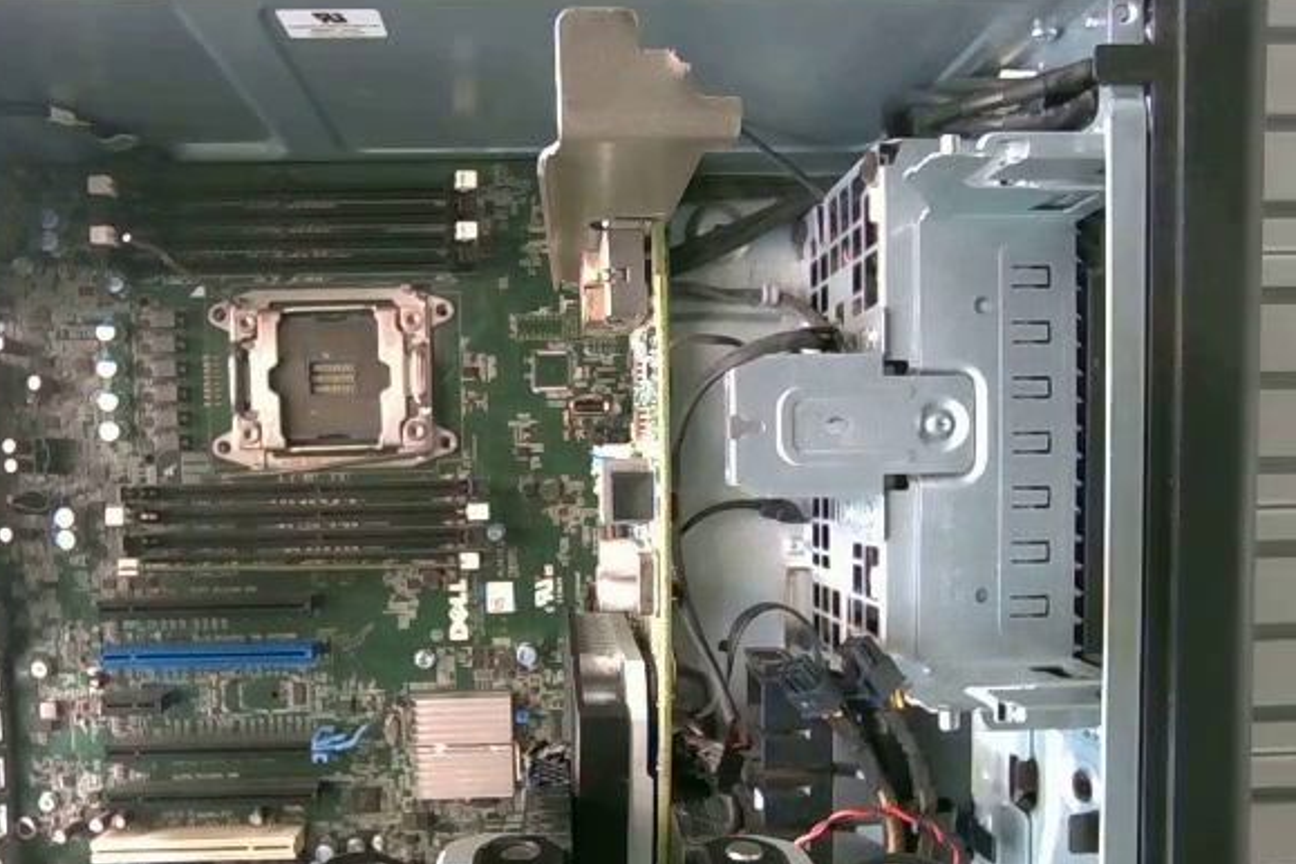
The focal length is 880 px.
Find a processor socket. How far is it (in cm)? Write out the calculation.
Pixel: (334, 381)
Endpoints: (230, 381), (432, 377)
Size in pixels = sqrt((432 - 230)^2 + (381 - 377)^2) = 202 px
True size ≈ 8.4 cm
Depth = focal length * true size / size in pixels = 880 * 8.4 / 202 = 36.6 cm
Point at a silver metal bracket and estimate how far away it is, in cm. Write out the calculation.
Pixel: (820, 421)
Endpoints: (728, 425), (974, 425)
Size in pixels = 974 - 728 = 246 px
True size ≈ 8.5 cm
Depth = focal length * true size / size in pixels = 880 * 8.5 / 246 = 30.4 cm
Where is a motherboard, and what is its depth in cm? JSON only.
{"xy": [314, 464], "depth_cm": 37.2}
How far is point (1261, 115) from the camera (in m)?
0.23
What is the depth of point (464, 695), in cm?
37.7
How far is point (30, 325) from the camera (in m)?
0.37
